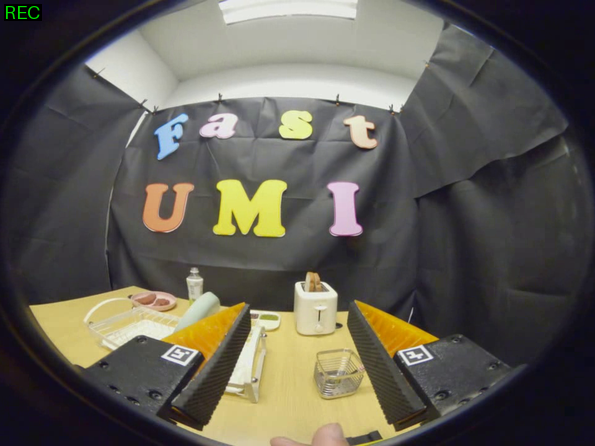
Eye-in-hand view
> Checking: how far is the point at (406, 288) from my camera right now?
81.7 centimeters
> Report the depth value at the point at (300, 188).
90.4 centimeters
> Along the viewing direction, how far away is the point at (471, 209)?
49.0 centimeters
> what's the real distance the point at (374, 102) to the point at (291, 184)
87.1 centimeters
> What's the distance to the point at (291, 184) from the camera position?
90.2 centimeters
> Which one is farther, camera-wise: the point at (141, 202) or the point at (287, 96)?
the point at (287, 96)
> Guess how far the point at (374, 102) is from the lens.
98.6 centimeters
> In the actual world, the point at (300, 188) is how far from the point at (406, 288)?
75.6 centimeters
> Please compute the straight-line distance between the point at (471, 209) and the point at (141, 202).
150.1 centimeters
